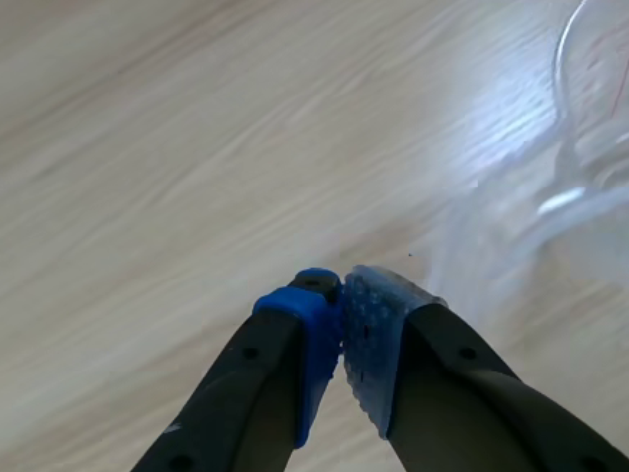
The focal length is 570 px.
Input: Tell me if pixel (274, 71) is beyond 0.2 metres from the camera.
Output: yep
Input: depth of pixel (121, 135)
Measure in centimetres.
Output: 31.5 centimetres
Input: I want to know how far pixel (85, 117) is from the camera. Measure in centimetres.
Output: 32.8 centimetres
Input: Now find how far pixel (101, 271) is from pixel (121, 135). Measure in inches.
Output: 3.2 inches
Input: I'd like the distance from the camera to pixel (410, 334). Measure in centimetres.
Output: 9.0 centimetres
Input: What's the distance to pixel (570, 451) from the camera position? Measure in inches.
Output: 2.5 inches
